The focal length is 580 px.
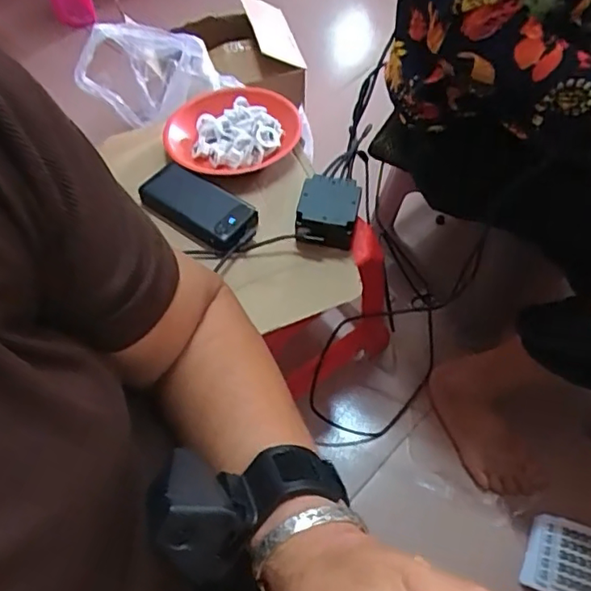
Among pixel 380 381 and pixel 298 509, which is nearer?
pixel 298 509

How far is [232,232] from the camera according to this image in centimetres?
73.0

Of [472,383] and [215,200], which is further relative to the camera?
[472,383]

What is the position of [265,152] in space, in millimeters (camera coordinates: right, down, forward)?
(-41, -195, 794)

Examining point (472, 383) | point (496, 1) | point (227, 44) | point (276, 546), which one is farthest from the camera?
point (227, 44)

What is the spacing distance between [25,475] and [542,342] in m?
0.58

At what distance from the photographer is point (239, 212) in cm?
74.4

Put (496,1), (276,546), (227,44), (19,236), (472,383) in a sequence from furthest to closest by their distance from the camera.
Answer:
(227,44) > (472,383) > (496,1) > (276,546) > (19,236)

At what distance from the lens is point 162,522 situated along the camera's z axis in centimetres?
23.0

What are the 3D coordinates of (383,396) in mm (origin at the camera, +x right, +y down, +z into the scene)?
(138, 160, 921)

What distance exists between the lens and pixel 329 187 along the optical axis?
2.371 ft

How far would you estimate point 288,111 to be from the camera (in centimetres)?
81.6

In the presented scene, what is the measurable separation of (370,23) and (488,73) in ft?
3.21

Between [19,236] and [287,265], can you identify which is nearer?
[19,236]

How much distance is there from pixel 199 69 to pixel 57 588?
0.79 meters

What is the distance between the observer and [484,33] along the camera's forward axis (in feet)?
1.70

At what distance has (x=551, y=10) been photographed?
558 millimetres

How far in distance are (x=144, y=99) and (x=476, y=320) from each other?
2.097 ft

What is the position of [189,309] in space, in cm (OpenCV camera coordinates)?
(-6.3, 0.8, 34.4)

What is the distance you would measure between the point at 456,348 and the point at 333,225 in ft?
1.17

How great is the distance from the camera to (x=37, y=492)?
222 millimetres

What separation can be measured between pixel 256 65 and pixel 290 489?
936 mm

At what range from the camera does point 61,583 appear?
240 mm
